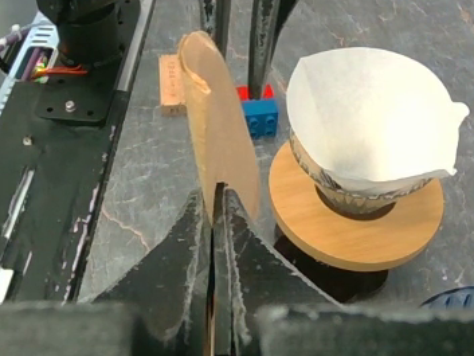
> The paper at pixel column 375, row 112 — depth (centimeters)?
35.9 cm
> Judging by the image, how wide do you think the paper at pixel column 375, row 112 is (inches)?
3.9 in
